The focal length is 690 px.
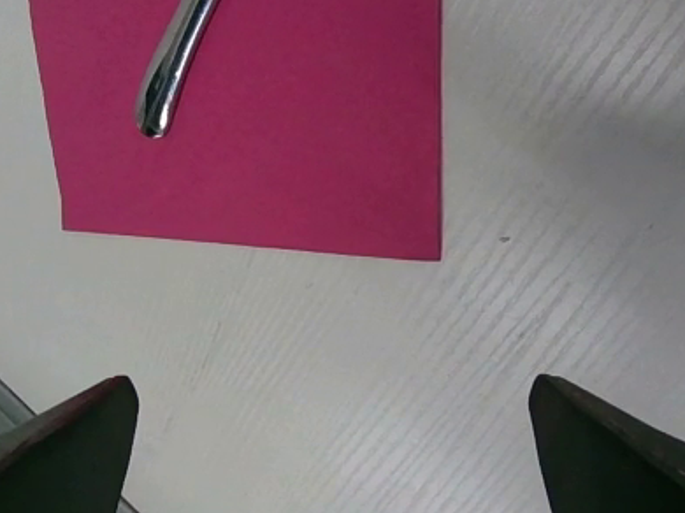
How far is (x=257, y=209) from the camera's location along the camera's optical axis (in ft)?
0.956

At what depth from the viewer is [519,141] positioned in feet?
0.769

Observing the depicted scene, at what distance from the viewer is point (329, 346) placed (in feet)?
0.954

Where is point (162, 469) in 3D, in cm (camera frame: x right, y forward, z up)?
(-9.8, 36.3, -11.6)

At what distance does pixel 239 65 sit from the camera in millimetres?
279

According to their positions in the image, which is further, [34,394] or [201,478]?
[34,394]

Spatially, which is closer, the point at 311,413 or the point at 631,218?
the point at 631,218

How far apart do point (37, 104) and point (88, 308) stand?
104 millimetres

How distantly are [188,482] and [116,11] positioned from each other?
0.232m

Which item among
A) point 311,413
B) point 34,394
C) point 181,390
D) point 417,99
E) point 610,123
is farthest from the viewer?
point 34,394

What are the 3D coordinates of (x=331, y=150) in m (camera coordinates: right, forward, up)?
(-0.004, 0.268, 0.040)

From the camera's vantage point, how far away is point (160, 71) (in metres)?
0.293

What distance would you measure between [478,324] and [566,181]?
0.200ft

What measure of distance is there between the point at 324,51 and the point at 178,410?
0.192 meters

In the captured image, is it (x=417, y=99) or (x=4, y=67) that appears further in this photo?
(x=4, y=67)

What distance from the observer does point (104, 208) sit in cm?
33.4

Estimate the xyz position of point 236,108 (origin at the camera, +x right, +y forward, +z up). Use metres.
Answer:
(-0.043, 0.284, 0.060)

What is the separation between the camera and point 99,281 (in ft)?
1.146

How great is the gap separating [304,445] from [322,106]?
15.1 centimetres

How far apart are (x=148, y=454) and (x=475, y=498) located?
0.185 m

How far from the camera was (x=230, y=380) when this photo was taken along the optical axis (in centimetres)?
32.3

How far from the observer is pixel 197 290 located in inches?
12.54

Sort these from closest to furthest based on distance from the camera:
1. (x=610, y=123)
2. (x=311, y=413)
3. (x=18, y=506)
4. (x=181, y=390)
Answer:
(x=18, y=506)
(x=610, y=123)
(x=311, y=413)
(x=181, y=390)
